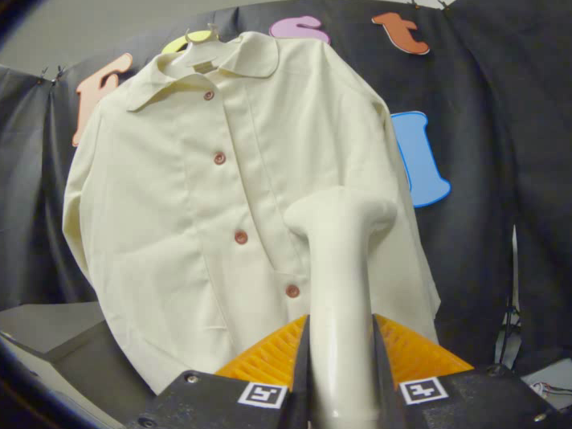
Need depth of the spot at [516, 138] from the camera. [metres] 0.579
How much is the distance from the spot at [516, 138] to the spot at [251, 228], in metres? 0.886
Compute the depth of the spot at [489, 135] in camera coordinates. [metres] 0.600
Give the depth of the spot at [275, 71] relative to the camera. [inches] 12.2
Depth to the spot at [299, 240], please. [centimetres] 27.5
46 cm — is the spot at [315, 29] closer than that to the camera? no
